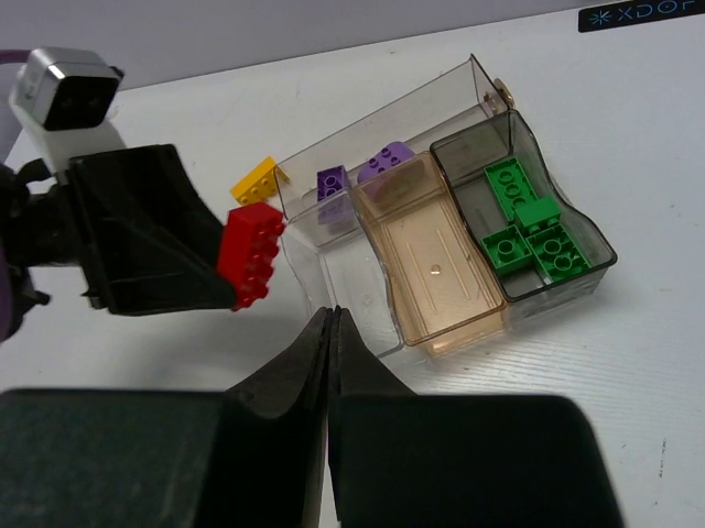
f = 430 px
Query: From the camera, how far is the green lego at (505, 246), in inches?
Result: Maybe 15 inches.
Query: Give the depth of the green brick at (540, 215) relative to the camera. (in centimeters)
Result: Its depth is about 35 centimeters.
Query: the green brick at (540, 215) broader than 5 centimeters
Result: No
